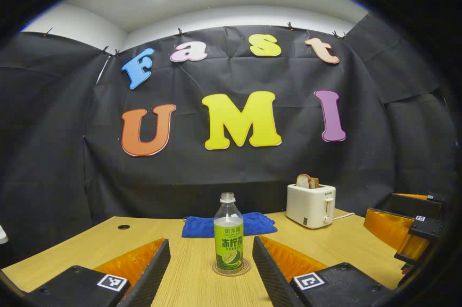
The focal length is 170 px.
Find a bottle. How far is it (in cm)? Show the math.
Position in the image: (229, 233)
Endpoints: (214, 232), (243, 231)
Size in pixels = sqrt((243 - 214)^2 + (232 - 231)^2) = 29 px
True size: about 5.3 cm
Distance from the camera = focal length * true size / size in pixels = 170 * 5.3 / 29 = 31.1 cm
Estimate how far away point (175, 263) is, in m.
0.344
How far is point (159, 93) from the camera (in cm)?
77.6
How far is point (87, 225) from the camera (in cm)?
66.2
